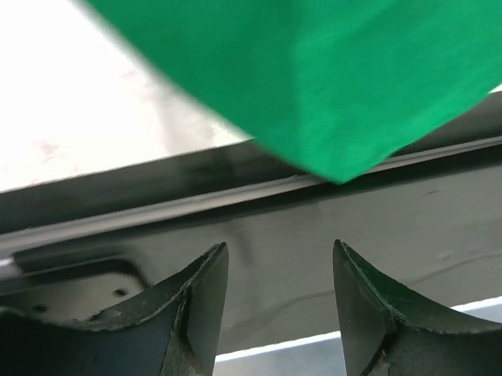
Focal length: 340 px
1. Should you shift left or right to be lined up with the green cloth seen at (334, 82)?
Right
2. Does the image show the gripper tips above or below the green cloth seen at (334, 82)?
Below
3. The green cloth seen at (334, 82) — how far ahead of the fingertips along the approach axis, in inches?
Approximately 1.3 in
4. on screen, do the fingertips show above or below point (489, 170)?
Below
